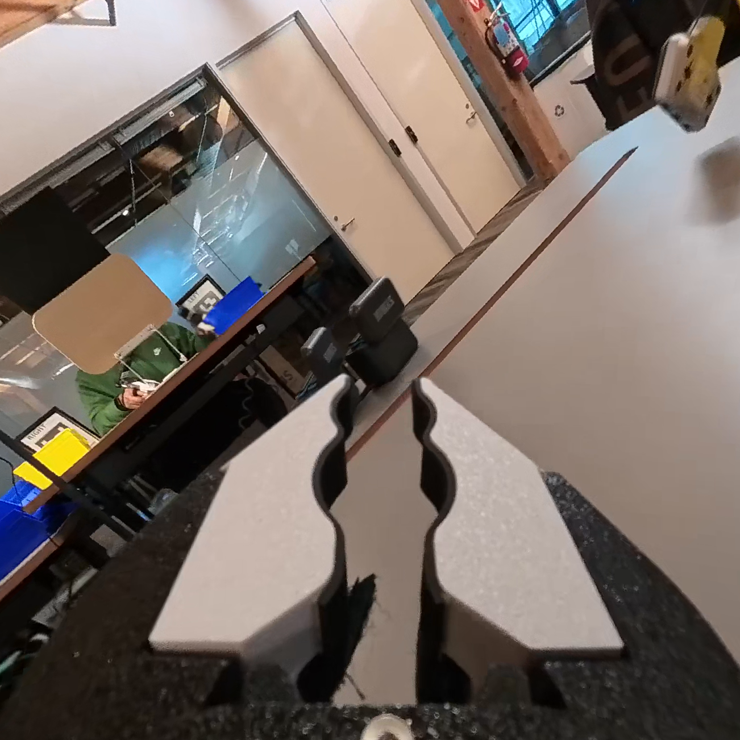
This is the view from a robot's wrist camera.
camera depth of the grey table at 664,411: 20.1cm
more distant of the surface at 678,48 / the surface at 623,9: the surface at 623,9
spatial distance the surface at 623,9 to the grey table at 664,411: 205.1cm
